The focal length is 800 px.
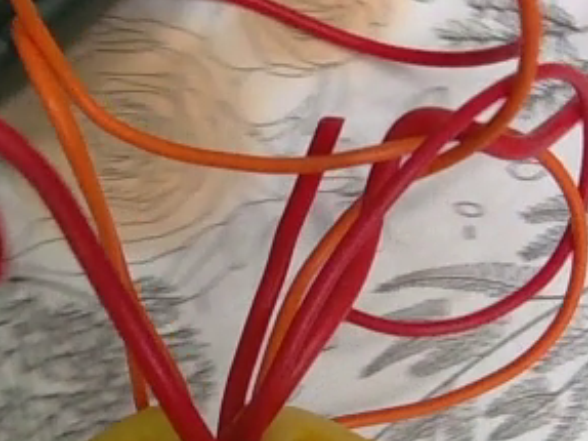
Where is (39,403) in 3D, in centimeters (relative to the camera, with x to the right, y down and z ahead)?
(-3.9, 2.8, 12.2)

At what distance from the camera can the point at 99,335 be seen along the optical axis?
0.13m

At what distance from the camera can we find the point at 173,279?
129 millimetres

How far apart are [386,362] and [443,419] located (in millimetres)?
12

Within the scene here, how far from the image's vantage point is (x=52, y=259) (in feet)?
0.42

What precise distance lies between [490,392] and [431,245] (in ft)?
0.08

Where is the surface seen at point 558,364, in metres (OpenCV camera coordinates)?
(0.042, 0.023, 0.136)

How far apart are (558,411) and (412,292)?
29 millimetres

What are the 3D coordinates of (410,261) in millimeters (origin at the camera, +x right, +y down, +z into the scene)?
(19, 7, 136)

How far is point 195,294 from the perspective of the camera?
129mm

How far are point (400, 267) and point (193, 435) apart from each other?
6.6cm

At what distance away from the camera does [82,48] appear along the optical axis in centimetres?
13.5

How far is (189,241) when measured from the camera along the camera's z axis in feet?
0.43

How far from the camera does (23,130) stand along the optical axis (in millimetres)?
130

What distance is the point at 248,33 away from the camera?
5.51 inches

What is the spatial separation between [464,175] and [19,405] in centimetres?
8.2

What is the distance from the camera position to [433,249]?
0.14 m
